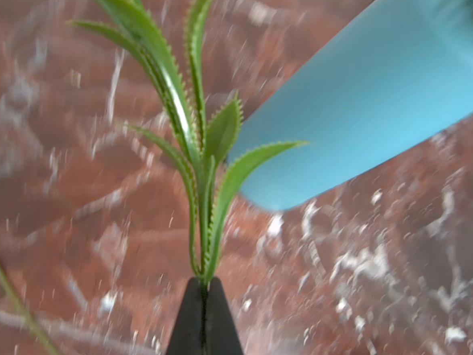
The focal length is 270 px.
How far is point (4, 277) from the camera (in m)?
0.207
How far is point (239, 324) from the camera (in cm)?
24.5
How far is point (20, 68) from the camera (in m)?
0.271
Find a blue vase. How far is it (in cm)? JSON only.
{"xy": [417, 64], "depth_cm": 12.6}
